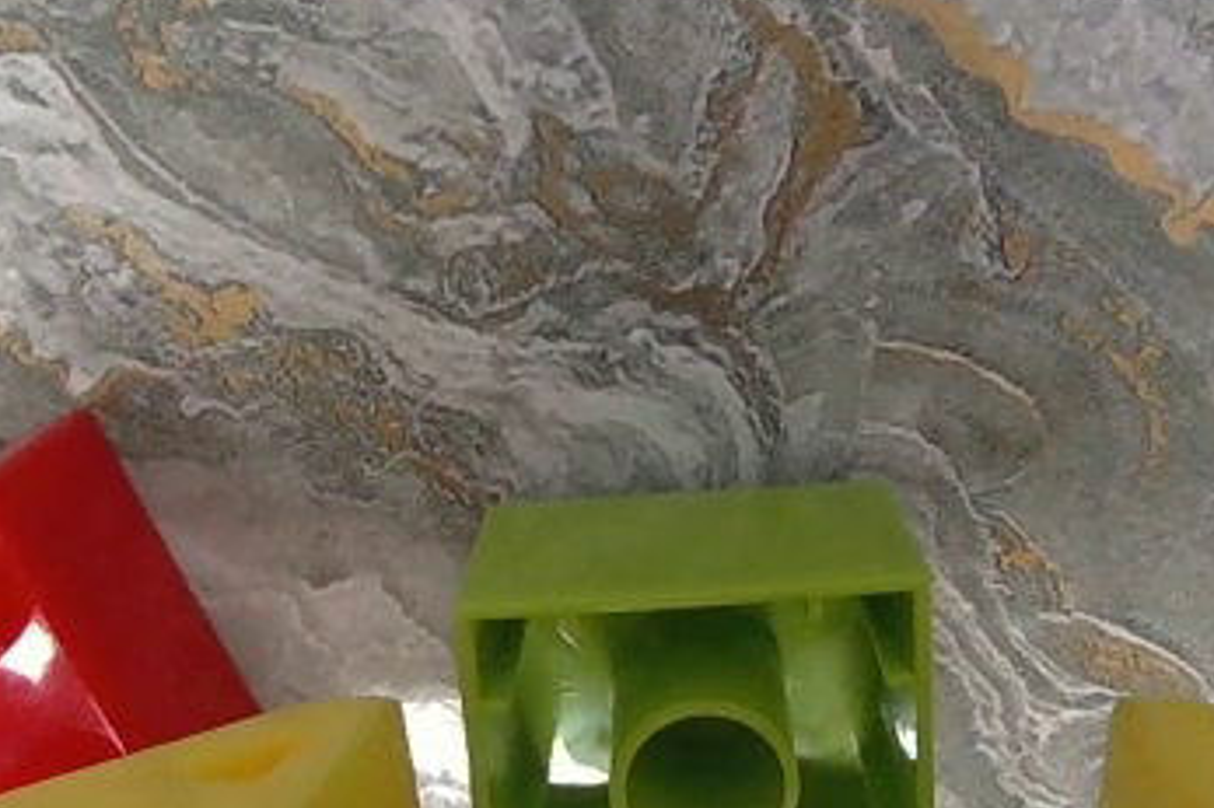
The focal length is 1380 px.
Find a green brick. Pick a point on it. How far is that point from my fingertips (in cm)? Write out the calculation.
Where the fingertips would meet: pixel (757, 773), depth: about 9.3 cm
Green brick: pixel (694, 673), depth: about 9.5 cm
Forward = object depth - fingertip depth = 9.5 - 9.3 = 0.2 cm
Right of the fingertips: about -0.4 cm
Down from the fingertips: about -0.6 cm
Total distance = sqrt(forward^2 + right^2 + down^2) = sqrt(0.2^2 + (-0.4)^2 + (-0.6)^2) = 0.7 cm
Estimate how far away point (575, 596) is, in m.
0.09
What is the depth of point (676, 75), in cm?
10.7
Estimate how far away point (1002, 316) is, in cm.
11.2
